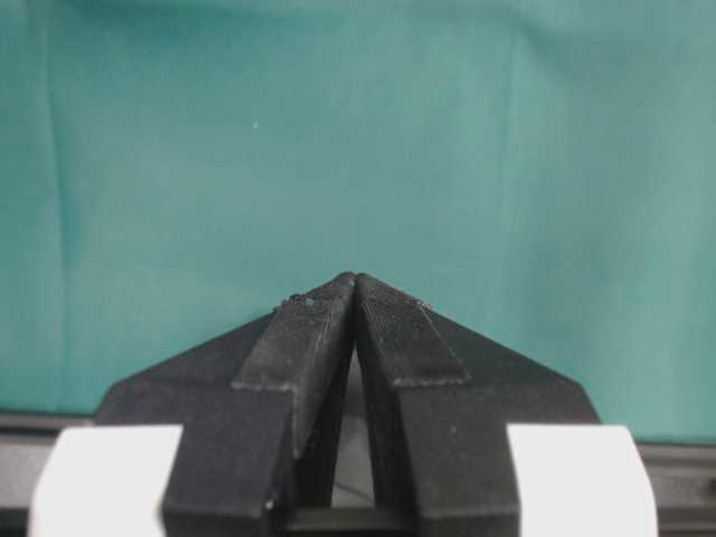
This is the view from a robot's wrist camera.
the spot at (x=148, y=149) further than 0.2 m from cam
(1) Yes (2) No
1
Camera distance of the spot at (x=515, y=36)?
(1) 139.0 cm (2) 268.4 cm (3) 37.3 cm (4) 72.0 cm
3
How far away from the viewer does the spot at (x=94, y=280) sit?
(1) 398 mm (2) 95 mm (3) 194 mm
1
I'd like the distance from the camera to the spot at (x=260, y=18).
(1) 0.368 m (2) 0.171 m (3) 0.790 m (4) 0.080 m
1
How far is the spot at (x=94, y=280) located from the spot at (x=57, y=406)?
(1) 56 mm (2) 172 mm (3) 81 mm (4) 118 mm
3
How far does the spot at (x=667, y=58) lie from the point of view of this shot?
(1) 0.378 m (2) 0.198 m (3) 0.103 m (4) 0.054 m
1
